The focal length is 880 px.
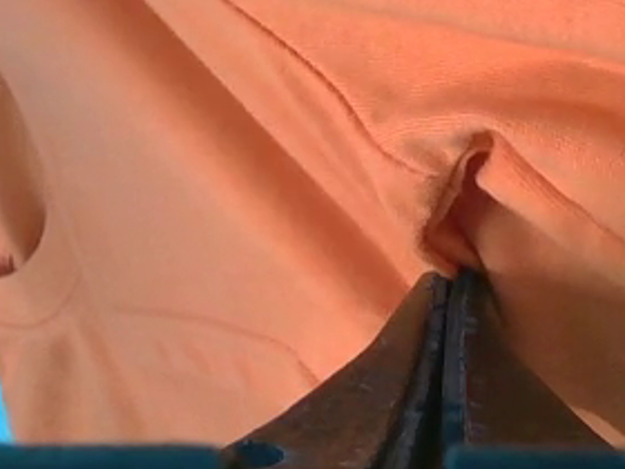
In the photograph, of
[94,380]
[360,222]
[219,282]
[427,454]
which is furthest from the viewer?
[94,380]

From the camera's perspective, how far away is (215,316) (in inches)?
8.47

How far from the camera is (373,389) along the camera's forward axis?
0.095m

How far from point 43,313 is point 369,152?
0.196 metres

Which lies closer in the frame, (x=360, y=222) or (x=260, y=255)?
(x=360, y=222)

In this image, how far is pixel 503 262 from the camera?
5.26 inches

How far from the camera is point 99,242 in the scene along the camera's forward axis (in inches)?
9.87

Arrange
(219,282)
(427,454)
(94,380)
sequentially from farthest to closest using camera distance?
(94,380) → (219,282) → (427,454)

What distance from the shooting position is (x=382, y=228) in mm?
151

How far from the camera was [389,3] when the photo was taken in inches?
4.83

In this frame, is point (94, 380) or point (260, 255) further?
point (94, 380)

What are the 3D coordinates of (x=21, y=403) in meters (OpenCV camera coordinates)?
(-0.106, 0.062, 0.357)

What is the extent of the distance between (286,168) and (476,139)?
6.1cm

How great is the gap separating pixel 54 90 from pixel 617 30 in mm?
163

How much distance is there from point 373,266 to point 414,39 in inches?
1.97

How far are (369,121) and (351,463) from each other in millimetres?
74

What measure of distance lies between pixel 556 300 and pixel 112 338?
17.3 cm

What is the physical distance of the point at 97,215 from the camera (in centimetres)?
24.4

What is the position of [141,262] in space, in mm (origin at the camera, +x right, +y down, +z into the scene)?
(-42, 7, 236)

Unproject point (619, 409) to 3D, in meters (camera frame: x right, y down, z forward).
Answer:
(0.046, 0.027, 0.127)

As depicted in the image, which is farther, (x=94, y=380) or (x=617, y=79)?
(x=94, y=380)

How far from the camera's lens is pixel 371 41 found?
0.131 metres

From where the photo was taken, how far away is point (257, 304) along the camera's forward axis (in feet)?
0.643
